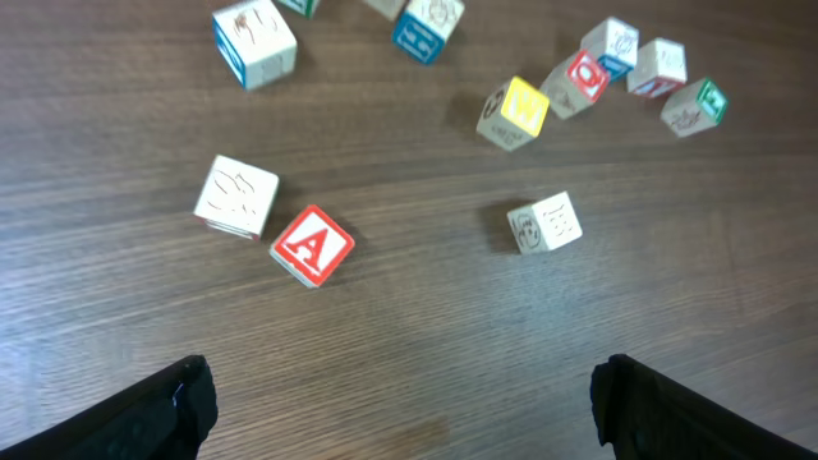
**Question:** If the robot picked up the white cube located at column 546, row 229, would it need to carry it left or right to reach the blue-print cube located at column 416, row 23?
[a] right
[b] left
**Answer:** [b]

**Question:** In the wrist camera image, does the white cube located at column 546, row 229 need to be moved right or left to be at the red-faced cube located at column 313, row 244?
[a] right
[b] left
**Answer:** [b]

**Question:** Direction in the image for moving the white cube located at column 546, row 229 to the blue-print cube located at column 416, row 23? Pick up or down.
[a] up
[b] down
**Answer:** [a]

**Question:** To get the red-faced cube located at column 313, row 244 onto the blue-print cube located at column 416, row 23, is the required image direction down or up?
[a] up
[b] down
**Answer:** [a]

